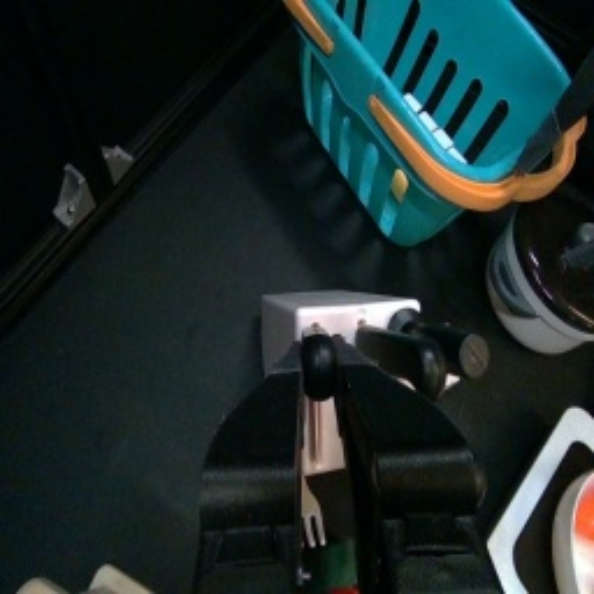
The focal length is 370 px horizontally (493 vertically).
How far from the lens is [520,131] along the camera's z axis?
34.4 cm

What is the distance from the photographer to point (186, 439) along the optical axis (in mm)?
279

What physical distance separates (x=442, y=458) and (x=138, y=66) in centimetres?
33.9

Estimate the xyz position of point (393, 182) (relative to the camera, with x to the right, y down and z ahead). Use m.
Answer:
(0.081, -0.076, 0.310)

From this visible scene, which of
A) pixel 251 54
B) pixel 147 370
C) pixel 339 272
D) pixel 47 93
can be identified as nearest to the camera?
pixel 47 93

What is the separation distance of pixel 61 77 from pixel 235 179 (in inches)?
6.41

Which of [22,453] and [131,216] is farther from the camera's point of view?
[131,216]

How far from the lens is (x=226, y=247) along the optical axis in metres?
0.341

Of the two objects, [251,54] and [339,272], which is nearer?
[339,272]

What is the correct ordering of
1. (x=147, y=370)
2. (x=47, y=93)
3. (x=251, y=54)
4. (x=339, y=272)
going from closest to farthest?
(x=47, y=93)
(x=147, y=370)
(x=339, y=272)
(x=251, y=54)

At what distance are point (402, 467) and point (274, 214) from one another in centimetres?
30.8

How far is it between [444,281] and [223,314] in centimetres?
22.0

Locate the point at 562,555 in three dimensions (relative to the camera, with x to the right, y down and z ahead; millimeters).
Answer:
(179, 130, 244)

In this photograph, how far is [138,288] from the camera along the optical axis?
0.312m

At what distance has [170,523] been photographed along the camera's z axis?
25.8 cm

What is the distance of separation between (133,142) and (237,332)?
0.556 feet

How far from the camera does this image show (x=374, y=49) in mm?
424

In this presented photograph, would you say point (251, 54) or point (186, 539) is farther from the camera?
point (251, 54)

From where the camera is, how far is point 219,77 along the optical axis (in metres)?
0.395

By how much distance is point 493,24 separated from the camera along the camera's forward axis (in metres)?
0.342

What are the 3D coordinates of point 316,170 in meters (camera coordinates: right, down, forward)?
(0.020, -0.105, 0.391)

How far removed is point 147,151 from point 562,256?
1.267 feet

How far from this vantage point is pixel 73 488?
0.255 m
